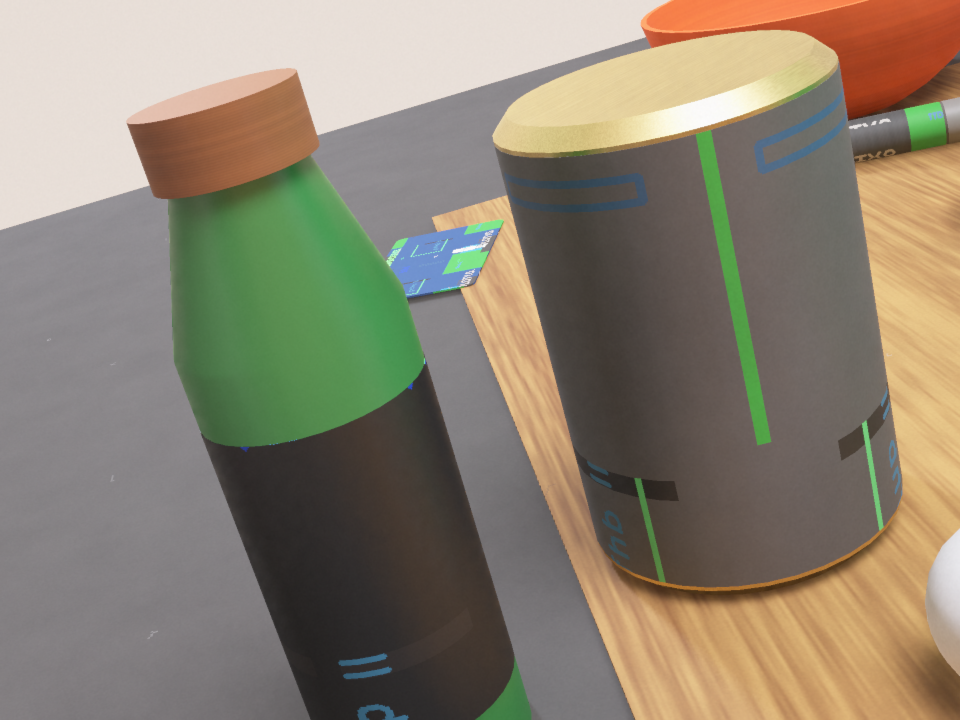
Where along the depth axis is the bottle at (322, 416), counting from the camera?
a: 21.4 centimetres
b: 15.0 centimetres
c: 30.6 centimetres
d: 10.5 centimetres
a

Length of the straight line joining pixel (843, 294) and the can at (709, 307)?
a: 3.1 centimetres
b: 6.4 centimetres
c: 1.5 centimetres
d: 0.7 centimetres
a

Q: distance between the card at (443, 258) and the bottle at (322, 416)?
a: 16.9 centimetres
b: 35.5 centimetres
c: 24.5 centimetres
b

